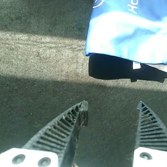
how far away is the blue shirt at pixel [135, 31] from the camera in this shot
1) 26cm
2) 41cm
1) 26cm

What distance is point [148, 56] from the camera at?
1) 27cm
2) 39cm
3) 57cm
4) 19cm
1) 27cm

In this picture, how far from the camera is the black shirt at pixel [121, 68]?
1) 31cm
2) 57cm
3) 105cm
1) 31cm

